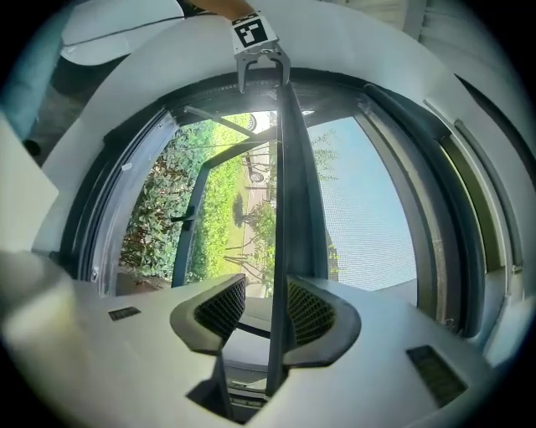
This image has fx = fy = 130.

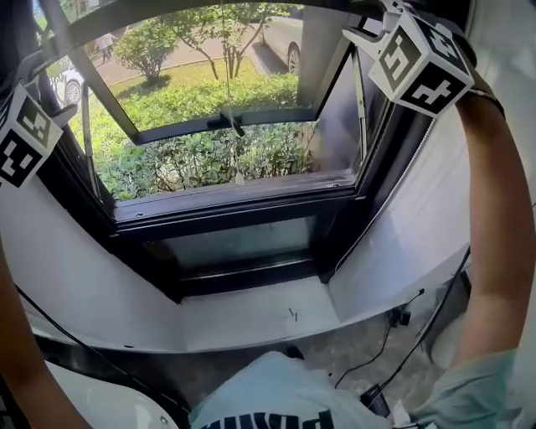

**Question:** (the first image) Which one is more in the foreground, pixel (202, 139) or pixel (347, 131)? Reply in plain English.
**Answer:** Pixel (347, 131), by the look of it.

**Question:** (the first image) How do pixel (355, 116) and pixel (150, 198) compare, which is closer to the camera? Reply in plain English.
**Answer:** Pixel (355, 116) sits closer.

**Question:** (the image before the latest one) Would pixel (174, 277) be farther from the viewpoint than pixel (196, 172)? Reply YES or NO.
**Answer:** NO

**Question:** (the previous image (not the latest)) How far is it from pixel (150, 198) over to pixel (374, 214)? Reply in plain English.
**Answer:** It comes to 793 mm.

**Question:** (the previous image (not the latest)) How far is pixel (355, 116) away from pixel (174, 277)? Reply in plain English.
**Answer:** roughly 936 mm

